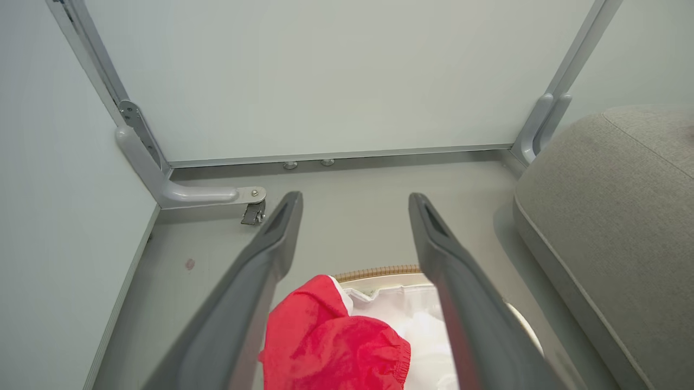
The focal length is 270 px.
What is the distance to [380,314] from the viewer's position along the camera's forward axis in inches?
16.06

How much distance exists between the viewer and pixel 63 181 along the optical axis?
306mm

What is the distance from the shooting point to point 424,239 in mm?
86

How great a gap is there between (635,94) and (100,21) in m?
1.269

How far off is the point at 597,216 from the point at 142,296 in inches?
30.64

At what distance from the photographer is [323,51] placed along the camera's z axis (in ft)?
1.654

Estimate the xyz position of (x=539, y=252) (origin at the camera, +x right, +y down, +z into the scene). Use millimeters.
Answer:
(371, 131, 503)

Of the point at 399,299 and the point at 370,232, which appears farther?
the point at 370,232

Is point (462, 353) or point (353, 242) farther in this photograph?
point (353, 242)

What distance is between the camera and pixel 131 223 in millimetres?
432

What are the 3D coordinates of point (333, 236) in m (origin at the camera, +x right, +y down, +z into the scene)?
(-0.032, 0.115, 0.592)

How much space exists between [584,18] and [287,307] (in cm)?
81.1

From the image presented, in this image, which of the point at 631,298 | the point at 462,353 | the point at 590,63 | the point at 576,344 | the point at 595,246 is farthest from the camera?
the point at 590,63

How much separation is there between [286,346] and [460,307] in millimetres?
275

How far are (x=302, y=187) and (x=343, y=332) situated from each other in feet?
1.388

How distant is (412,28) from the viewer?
50.3 centimetres

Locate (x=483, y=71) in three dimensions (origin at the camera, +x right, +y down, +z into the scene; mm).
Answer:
(309, -259, 592)

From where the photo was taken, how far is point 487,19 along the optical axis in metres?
0.513

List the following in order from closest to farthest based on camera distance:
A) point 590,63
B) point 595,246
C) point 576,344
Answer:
point 595,246 → point 576,344 → point 590,63

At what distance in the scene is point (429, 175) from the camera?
760 mm

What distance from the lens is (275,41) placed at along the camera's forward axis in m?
0.476

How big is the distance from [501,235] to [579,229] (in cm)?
21.6

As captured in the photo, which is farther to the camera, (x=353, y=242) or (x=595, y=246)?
(x=353, y=242)
